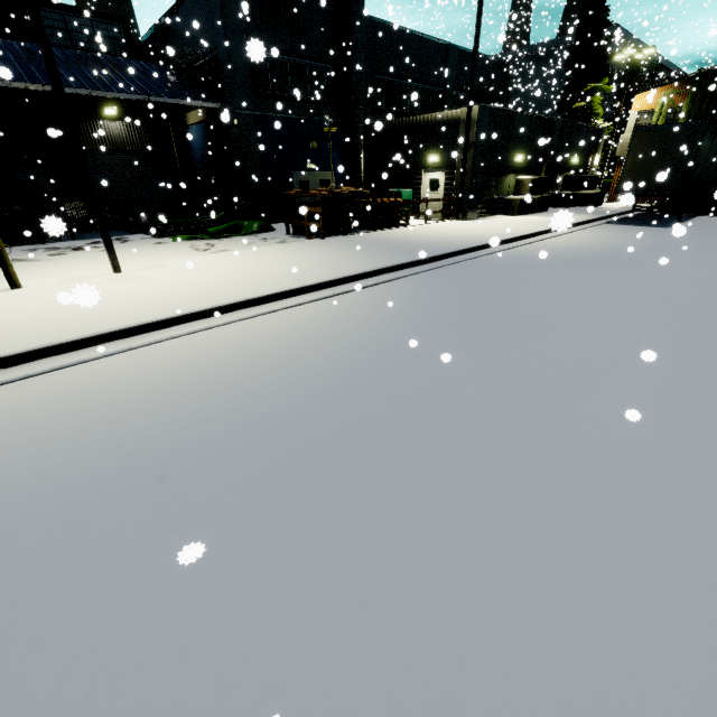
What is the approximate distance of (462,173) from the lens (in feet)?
57.4

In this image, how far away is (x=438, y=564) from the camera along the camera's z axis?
2523 mm

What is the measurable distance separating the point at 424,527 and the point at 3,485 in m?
3.73

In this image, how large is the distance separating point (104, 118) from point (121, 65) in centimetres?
288

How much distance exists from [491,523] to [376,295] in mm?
6111

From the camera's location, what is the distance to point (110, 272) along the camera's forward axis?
31.1ft

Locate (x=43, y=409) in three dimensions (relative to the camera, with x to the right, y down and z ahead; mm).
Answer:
(-3807, 615, 4328)

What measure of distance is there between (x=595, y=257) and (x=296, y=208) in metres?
11.6

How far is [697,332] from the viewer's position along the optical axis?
6066 mm

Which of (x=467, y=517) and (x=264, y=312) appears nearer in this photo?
(x=467, y=517)

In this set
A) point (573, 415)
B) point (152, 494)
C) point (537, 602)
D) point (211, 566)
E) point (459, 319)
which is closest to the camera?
point (537, 602)

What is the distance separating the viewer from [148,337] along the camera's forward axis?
19.7ft

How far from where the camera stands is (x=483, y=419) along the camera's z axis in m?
3.98

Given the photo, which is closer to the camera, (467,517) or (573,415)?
(467,517)

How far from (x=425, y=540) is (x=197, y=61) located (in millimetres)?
24676

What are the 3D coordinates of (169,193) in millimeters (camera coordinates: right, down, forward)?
(-12070, -10566, 22922)

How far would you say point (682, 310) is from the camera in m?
6.98

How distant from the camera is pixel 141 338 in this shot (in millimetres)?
5980

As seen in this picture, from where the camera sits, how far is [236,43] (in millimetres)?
16094

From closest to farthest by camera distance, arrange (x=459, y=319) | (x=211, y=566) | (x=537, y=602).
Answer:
1. (x=537, y=602)
2. (x=211, y=566)
3. (x=459, y=319)

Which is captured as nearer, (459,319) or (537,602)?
(537,602)

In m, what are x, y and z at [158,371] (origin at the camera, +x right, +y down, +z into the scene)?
(-2.85, 0.18, 5.11)

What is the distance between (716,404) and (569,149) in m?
26.4
